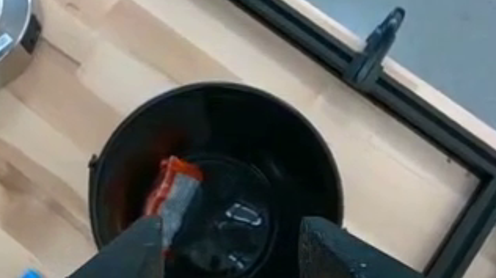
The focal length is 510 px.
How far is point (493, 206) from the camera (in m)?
0.40
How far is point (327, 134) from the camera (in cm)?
43.1
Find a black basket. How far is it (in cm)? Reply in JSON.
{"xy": [215, 217], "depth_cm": 41.0}
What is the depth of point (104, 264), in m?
0.08
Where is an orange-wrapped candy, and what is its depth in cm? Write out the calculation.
Location: (167, 190)
Opposite edges: (151, 193), (186, 210)
Span in the image = sqrt((186 - 151)**2 + (210 - 193)**2) = 39 px
Physical span ~ 3.1 cm
Distance from the camera = focal length * physical span / span in the image = 510 * 3.1 / 39 = 40.5 cm
